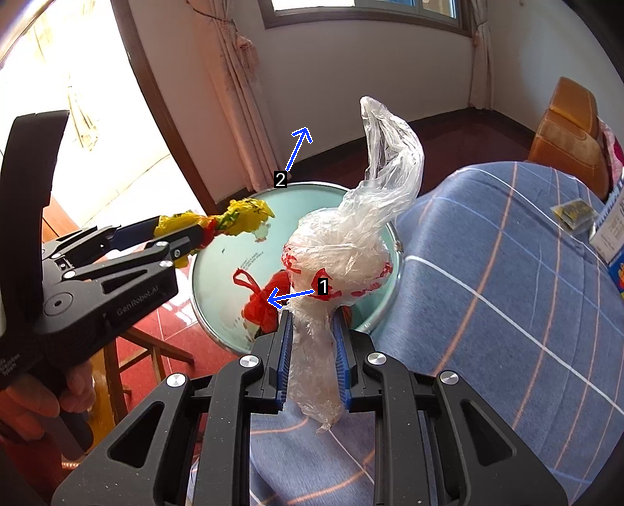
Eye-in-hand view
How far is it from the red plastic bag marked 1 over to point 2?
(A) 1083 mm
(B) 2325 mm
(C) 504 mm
A
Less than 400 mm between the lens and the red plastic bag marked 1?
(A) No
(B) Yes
B
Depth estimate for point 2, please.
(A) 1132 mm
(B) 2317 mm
A
